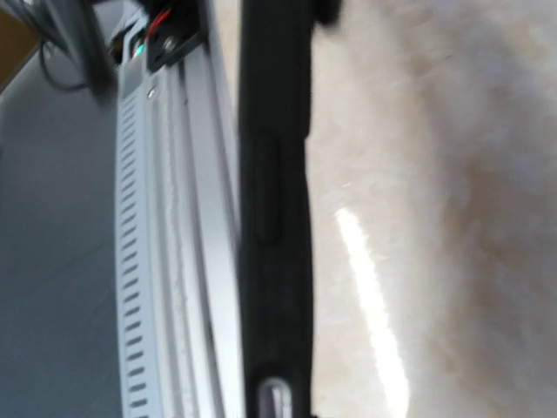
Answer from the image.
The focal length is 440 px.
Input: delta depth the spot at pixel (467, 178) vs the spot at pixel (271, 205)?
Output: The spot at pixel (467, 178) is 0.13 meters farther back.
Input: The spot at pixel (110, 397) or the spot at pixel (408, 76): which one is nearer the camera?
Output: The spot at pixel (408, 76) is the nearer one.
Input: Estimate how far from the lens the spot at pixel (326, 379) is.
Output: About 0.21 meters.
